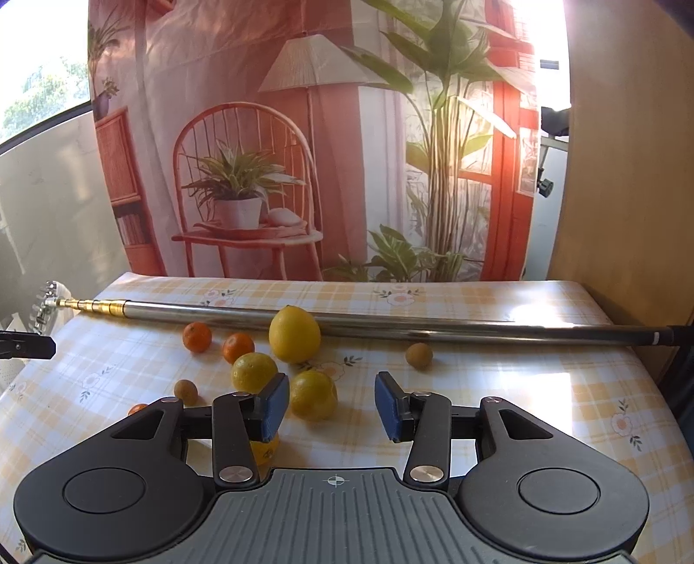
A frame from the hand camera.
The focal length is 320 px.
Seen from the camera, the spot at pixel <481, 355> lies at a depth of 0.33 m.
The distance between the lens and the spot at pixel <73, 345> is 0.40 m.
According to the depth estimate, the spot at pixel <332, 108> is 0.59 m from the camera.
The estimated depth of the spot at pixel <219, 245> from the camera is 0.86 m.
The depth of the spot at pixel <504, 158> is 0.56 m.
